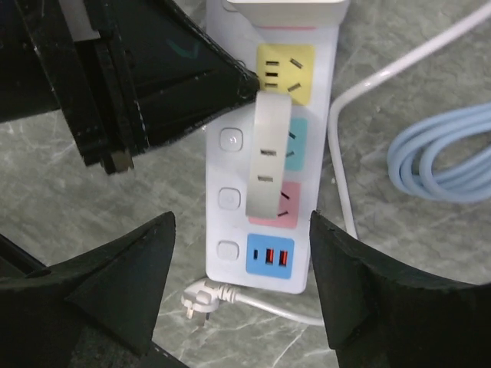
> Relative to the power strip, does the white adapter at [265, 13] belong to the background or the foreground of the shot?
The foreground
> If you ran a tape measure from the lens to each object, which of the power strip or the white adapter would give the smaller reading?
The white adapter
